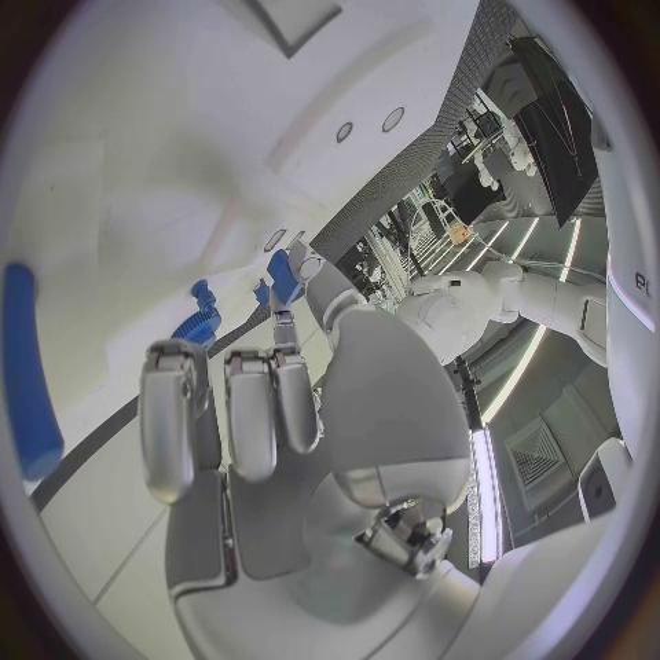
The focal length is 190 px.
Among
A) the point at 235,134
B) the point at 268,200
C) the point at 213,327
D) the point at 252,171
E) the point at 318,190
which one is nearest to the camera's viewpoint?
the point at 235,134

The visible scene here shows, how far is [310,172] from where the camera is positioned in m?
0.110

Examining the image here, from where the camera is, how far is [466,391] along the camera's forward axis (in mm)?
577

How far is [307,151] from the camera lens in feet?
0.295

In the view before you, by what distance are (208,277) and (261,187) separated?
6.9 cm

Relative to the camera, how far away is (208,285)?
0.132 m

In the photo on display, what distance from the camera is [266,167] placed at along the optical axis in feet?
0.261

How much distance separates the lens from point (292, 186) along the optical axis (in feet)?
0.359

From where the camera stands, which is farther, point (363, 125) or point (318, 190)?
point (318, 190)

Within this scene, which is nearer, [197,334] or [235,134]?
[235,134]

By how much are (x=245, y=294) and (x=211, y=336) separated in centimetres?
6.9

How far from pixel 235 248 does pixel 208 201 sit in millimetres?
52

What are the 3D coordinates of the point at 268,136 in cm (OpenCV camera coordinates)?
(-2.5, -7.0, 6.4)

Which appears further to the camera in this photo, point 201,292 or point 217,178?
point 201,292

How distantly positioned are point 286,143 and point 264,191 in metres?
0.028

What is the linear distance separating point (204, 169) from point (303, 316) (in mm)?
1342

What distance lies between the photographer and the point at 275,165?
0.274ft

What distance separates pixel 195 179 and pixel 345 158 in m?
0.111

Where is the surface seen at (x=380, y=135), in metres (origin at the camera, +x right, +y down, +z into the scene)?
(0.045, -0.125, 0.114)

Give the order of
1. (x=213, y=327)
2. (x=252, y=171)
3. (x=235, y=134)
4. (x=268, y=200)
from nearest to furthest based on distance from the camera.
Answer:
1. (x=235, y=134)
2. (x=252, y=171)
3. (x=268, y=200)
4. (x=213, y=327)

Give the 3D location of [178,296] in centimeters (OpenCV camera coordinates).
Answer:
(-10.3, -2.0, 10.7)

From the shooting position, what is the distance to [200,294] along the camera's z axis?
0.123 m

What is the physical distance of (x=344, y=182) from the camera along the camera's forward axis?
0.157 metres
